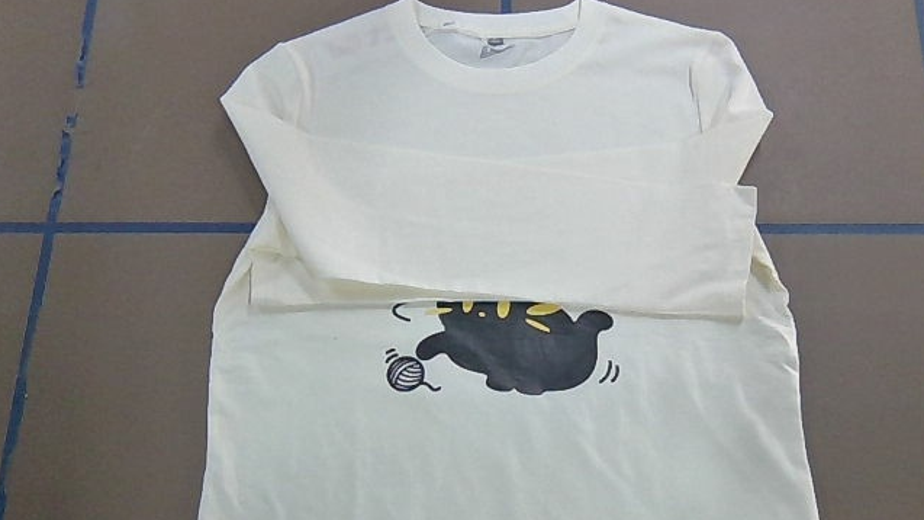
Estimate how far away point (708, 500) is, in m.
0.81
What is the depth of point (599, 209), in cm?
89.8
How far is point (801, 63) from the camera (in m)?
0.97
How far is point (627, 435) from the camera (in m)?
0.83
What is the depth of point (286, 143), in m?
0.90
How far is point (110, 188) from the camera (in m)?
0.91
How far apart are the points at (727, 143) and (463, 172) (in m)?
0.24
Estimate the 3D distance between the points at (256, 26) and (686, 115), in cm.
42.0
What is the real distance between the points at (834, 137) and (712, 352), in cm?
24.8
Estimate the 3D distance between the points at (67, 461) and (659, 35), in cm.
64.9
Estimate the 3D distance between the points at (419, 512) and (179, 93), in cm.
45.7
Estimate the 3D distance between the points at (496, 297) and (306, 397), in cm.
18.0
